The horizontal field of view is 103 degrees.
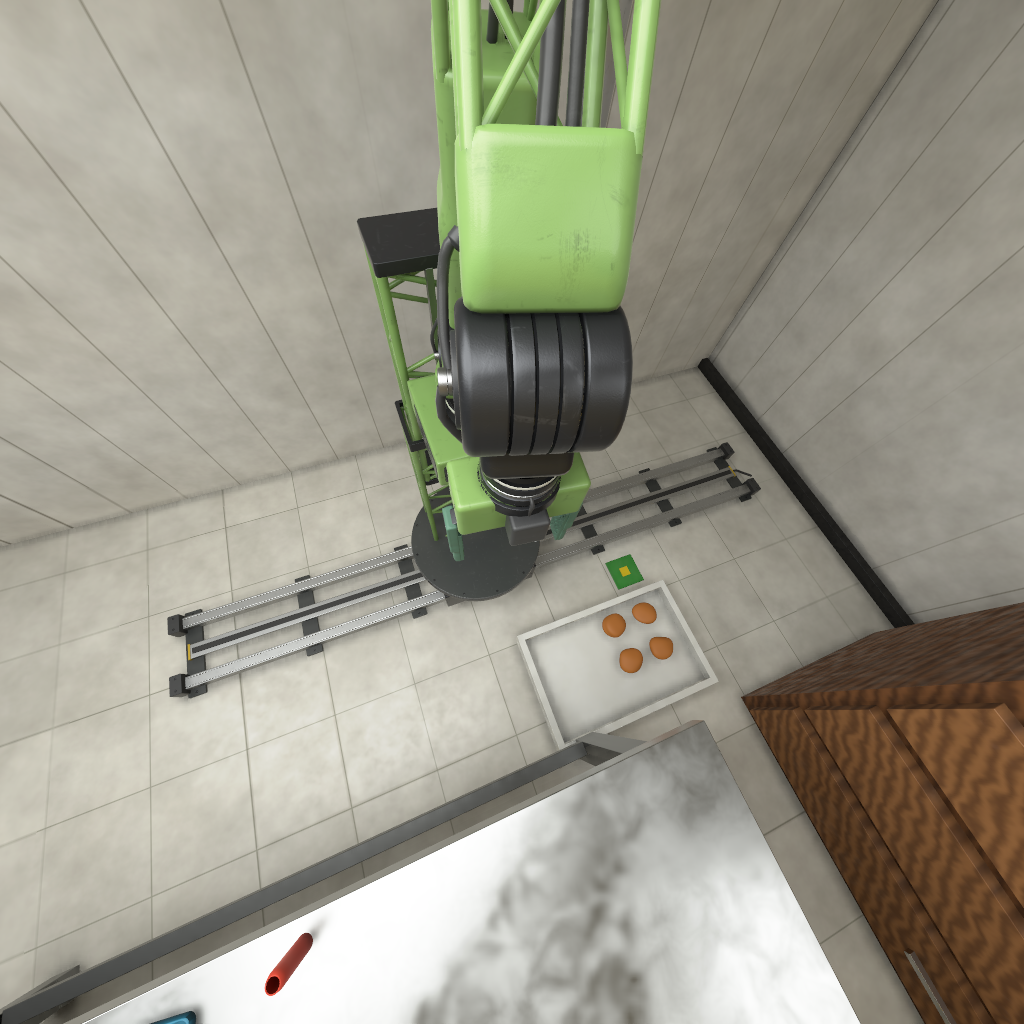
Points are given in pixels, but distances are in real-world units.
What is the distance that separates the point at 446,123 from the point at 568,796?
0.935 meters

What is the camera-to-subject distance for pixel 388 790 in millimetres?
1403

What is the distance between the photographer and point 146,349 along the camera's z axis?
1222 mm

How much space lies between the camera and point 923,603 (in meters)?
1.694

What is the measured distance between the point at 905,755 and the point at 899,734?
0.154 ft

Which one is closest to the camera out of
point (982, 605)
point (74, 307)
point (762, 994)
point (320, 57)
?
point (762, 994)

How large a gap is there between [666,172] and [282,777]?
2403 mm

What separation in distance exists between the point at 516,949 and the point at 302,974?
317 mm

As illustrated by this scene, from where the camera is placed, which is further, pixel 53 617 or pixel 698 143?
pixel 53 617

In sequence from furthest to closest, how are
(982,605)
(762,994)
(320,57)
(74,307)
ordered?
1. (982,605)
2. (74,307)
3. (320,57)
4. (762,994)

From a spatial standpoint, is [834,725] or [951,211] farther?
[951,211]

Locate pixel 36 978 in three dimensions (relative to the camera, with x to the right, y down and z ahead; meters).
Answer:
(-1.347, 1.322, 1.153)

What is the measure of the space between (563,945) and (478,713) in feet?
3.020

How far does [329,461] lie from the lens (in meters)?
1.956

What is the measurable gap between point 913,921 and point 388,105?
252.3 cm

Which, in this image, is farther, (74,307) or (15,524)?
(15,524)

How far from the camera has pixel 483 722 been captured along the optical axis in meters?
1.514

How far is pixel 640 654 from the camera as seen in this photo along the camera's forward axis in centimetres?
156.8

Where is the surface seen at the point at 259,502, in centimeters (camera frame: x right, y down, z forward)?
(-114.2, -4.3, 184.1)

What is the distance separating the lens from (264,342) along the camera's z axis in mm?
1335

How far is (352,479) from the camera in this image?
1.925 metres

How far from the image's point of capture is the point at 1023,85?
1092 millimetres

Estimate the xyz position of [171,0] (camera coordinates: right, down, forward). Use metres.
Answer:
(-0.611, -0.918, 0.731)
